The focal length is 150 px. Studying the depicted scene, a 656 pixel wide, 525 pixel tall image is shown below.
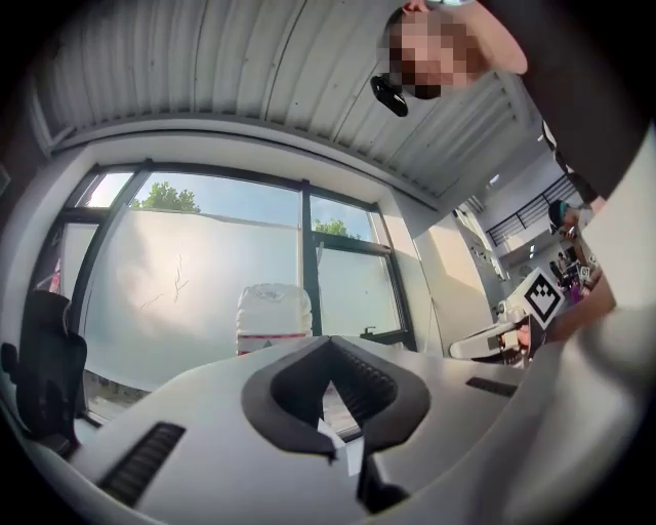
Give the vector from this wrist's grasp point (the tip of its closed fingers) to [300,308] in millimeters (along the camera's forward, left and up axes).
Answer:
(331, 85, -79)

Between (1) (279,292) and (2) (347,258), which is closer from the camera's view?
(1) (279,292)

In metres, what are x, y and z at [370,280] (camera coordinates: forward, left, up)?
(1.305, -0.376, -0.151)

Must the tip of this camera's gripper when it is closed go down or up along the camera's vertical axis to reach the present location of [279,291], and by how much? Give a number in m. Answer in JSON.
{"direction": "down", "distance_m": 0.030}

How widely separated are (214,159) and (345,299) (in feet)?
5.631

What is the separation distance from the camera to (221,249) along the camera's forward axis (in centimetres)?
94.9

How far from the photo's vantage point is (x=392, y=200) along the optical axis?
157.9 centimetres

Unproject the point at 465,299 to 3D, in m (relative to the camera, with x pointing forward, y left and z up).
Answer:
(0.840, -0.954, -0.254)

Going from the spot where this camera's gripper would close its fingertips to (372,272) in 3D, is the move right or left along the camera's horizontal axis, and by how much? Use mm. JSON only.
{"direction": "right", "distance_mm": 400}

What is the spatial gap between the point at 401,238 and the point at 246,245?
1.377 m

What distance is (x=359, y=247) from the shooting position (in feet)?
4.477

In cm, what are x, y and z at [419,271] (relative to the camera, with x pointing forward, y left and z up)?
(121.8, -79.9, -7.0)

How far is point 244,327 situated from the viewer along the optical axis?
1.250 ft

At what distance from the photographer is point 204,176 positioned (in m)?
1.116

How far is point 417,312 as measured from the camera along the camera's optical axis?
1190mm

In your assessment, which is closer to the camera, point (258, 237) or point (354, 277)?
point (258, 237)

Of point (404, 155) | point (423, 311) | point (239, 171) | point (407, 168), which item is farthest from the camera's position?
point (407, 168)

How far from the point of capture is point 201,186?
106.8 centimetres

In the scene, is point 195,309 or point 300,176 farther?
point 300,176

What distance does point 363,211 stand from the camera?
1.804 meters

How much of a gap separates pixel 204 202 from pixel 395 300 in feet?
6.063

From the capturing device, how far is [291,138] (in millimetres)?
1150

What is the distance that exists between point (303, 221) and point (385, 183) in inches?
45.64

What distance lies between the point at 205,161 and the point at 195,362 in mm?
1642

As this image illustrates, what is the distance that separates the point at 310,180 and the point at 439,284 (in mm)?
1523

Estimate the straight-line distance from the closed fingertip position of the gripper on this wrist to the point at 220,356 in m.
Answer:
0.973

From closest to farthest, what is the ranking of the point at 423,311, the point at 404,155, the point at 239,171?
the point at 423,311 < the point at 239,171 < the point at 404,155
